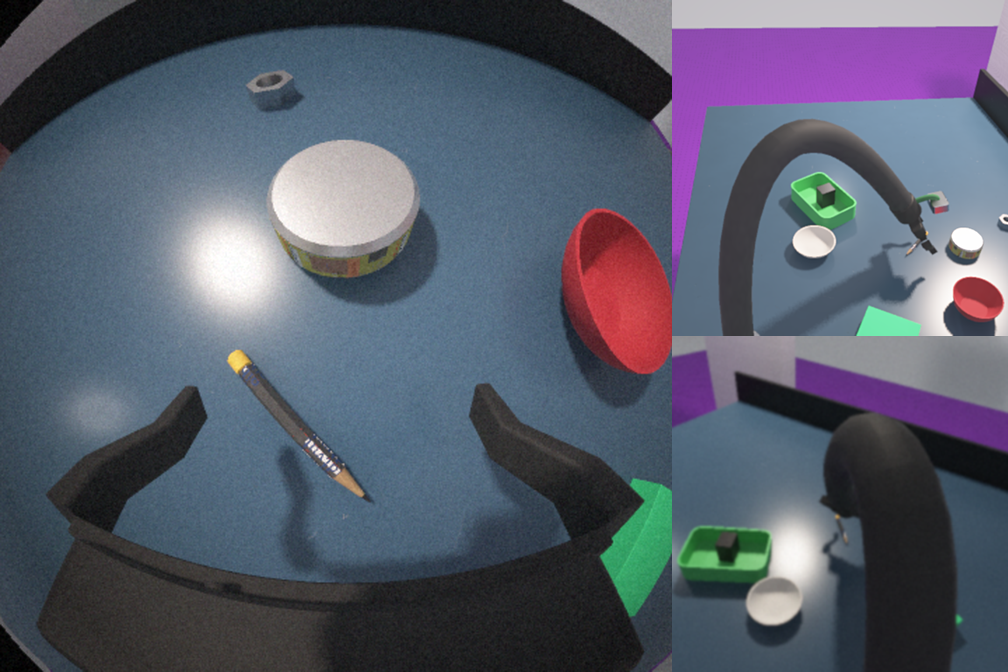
Input: Distance of point 248,75 relative to the nut near 270,94? [mm] Answer in JSON.
Output: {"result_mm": 94}
Input: Distance of the box near 634,533 relative to the can near 343,207? [mm] Answer in JSON.
Output: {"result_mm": 302}
Input: Distance of the pencil near 292,423 relative to the bowl near 618,292? [mm] Answer in JSON.
Output: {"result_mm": 254}
Input: Distance of point 612,335 relative to point 622,335? [mm] Answer in JSON.
Output: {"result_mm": 10}
Input: Distance of point 627,342 relative to point 63,394? [mm] Answer in JSON.
Output: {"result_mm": 442}
